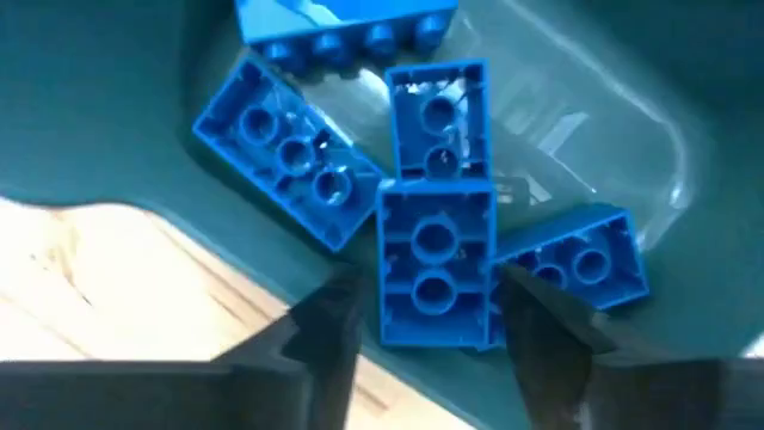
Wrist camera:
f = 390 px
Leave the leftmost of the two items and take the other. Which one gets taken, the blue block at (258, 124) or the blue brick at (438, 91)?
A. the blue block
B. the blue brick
B. the blue brick
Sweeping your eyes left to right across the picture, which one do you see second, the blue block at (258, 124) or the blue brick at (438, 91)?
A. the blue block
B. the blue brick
B. the blue brick
